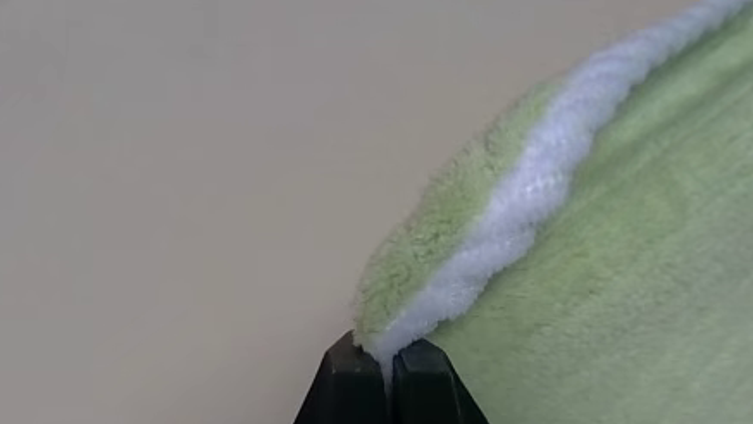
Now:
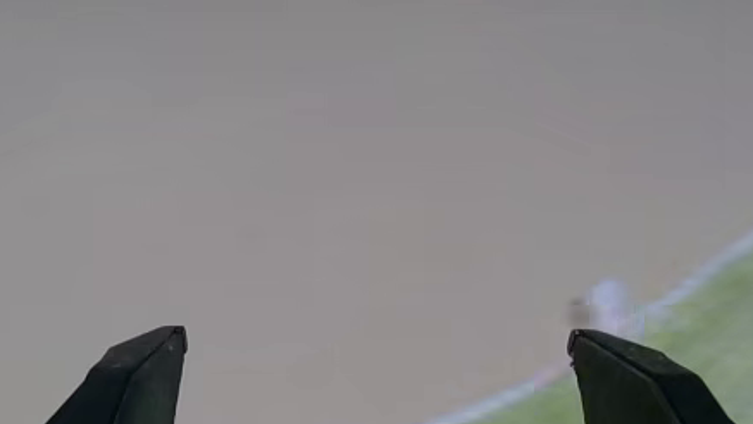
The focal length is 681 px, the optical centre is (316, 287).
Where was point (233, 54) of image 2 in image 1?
out of view
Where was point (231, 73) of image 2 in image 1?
out of view
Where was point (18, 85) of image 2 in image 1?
out of view
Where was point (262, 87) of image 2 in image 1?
out of view
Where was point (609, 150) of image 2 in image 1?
out of view
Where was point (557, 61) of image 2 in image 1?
out of view
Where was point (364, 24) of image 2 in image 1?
out of view
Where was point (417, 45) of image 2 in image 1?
out of view
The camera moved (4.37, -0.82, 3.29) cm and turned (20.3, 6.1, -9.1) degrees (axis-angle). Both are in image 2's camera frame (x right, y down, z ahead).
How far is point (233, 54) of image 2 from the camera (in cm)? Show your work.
In image 1: out of view, so can't triangulate
Estimated depth ≈ 51.1 cm
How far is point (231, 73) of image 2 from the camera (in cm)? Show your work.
In image 1: out of view, so can't triangulate
Estimated depth ≈ 48.7 cm
